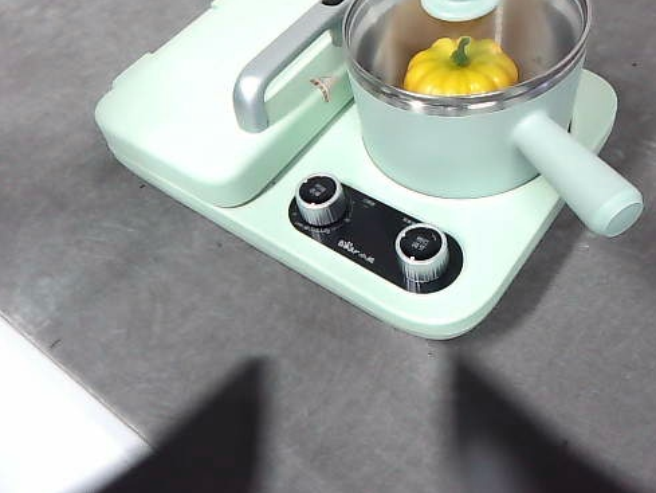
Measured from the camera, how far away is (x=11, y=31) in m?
0.741

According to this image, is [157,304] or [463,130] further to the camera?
[157,304]

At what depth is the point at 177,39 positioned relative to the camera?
0.517m

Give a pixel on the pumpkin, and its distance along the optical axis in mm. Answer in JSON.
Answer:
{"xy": [462, 69], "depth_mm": 412}

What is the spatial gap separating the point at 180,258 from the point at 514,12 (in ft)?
1.025

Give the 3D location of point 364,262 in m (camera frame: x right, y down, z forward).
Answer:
(0.024, 0.011, 0.395)

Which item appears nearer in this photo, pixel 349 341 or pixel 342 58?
pixel 349 341

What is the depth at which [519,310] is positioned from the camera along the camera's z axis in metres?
0.419

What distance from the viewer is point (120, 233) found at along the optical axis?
524mm

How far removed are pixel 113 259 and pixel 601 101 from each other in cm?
40.4

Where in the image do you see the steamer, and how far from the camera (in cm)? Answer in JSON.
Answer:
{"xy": [456, 144], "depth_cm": 37.0}

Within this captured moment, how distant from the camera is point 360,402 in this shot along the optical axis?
0.402m

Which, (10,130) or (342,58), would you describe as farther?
(10,130)

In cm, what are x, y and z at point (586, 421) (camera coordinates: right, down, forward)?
(15.9, 10.7, 36.9)

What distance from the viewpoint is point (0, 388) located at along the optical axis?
45.8cm

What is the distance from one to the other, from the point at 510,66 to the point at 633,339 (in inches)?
7.89

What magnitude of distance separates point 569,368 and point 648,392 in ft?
0.155

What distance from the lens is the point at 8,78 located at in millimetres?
684

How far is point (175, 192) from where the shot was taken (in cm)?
47.6
